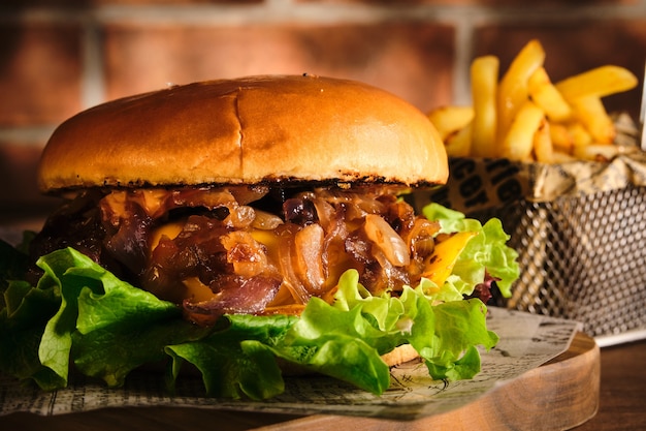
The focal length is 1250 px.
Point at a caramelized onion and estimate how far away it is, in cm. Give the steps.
Pixel: (311, 257)
Edges: (308, 225), (313, 294)
Apparent size = √((313 - 308)² + (294 - 225)²) = 69 px
True size ≈ 1.9 cm
Depth = focal length · true size / apparent size = 1250 · 1.9 / 69 = 34.4 cm
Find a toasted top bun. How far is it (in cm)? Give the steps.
Pixel: (246, 136)
Edges: (47, 143), (434, 130)
Apparent size = √((434 - 47)² + (143 - 130)²) = 387 px
True size ≈ 10.6 cm
Depth = focal length · true size / apparent size = 1250 · 10.6 / 387 = 34.2 cm
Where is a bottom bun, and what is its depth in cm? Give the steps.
Pixel: (387, 358)
Edges: (281, 370), (418, 353)
Apparent size = √((418 - 281)² + (370 - 353)²) = 138 px
True size ≈ 3.9 cm
Depth = focal length · true size / apparent size = 1250 · 3.9 / 138 = 35.3 cm
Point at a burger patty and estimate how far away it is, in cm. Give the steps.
Pixel: (247, 244)
Edges: (33, 241), (432, 247)
Apparent size = √((432 - 33)² + (247 - 241)²) = 399 px
True size ≈ 11.1 cm
Depth = focal length · true size / apparent size = 1250 · 11.1 / 399 = 34.8 cm
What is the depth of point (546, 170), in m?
0.417
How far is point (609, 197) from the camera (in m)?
0.433
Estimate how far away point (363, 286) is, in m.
0.343
